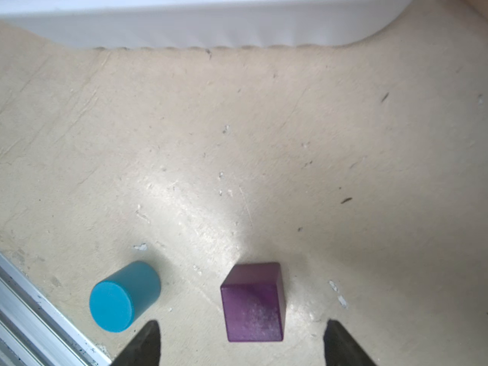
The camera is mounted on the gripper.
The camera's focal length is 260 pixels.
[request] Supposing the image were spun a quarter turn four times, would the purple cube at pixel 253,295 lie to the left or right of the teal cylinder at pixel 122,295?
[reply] right
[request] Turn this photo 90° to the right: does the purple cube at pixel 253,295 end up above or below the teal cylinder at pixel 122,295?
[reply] below
